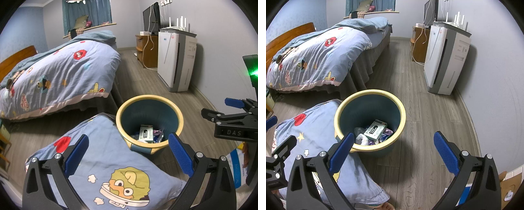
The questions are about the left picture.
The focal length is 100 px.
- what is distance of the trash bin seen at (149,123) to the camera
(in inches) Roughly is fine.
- Approximately 22 inches.
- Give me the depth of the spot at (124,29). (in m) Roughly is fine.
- 2.22 metres.
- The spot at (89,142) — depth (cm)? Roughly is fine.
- About 34 centimetres from the camera.
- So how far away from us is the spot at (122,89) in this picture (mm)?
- Close to 1011 millimetres.
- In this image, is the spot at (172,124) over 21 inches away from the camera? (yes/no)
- No.
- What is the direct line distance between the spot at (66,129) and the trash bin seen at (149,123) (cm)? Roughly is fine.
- About 64 centimetres, straight-line.
